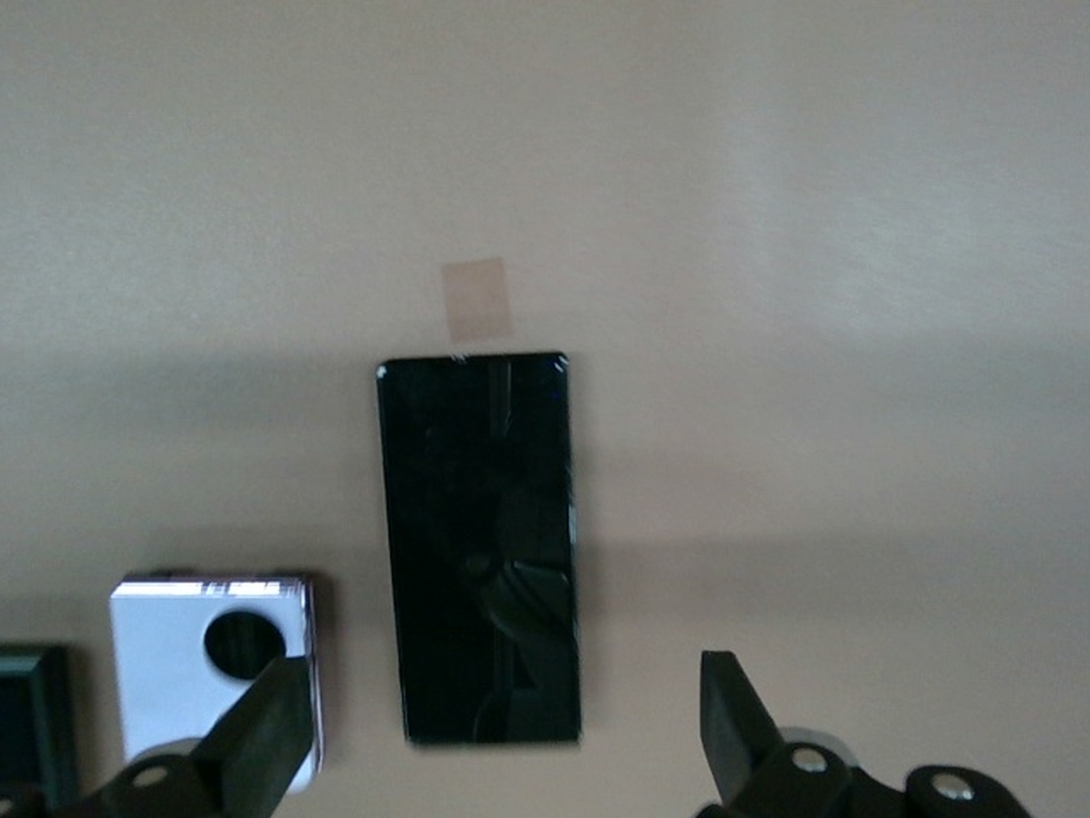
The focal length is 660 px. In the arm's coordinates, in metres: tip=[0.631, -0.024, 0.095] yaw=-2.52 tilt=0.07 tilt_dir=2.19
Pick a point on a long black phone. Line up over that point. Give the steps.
Long black phone: at (481, 547)
Spot straight below the gripper: (523, 542)
Gap right in the picture ≈ -0.016 m
Gap up in the picture ≈ -0.002 m
Picture right, in the arm's axes = (cos(yaw), sin(yaw)) = (cos(-2.52), sin(-2.52)) = (-0.813, -0.582)
Picture up, in the arm's axes = (-sin(yaw), cos(yaw)) = (0.582, -0.813)
Move = gap right · picture right + gap up · picture up = -0.016 · (-0.813, -0.582) + (-0.002) · (0.582, -0.813) = (0.012, 0.011) m
New position = tip + move = (0.631, -0.024) + (0.012, 0.011) = (0.643, -0.013) m
Distance to move = √(0.012² + 0.011²) = 0.016 m
Lined up to begin with (within 0.02 m)? 0.016 < 0.02, so yes
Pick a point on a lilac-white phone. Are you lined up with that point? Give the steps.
Lilac-white phone: at (181, 656)
Spot straight below the gripper: (523, 542)
Gap right in the picture ≈ -0.135 m
Gap up in the picture ≈ -0.044 m
Picture right, in the arm's axes = (cos(yaw), sin(yaw)) = (cos(-2.52), sin(-2.52)) = (-0.813, -0.582)
Picture up, in the arm's axes = (-sin(yaw), cos(yaw)) = (0.582, -0.813)
Move = gap right · picture right + gap up · picture up = -0.135 · (-0.813, -0.582) + (-0.044) · (0.582, -0.813) = (0.084, 0.114) m
New position = tip + move = (0.631, -0.024) + (0.084, 0.114) = (0.715, 0.090) m
Distance to move = √(0.084² + 0.114²) = 0.142 m
Lined up (within 0.02 m)? 0.142 ≥ 0.02, so no
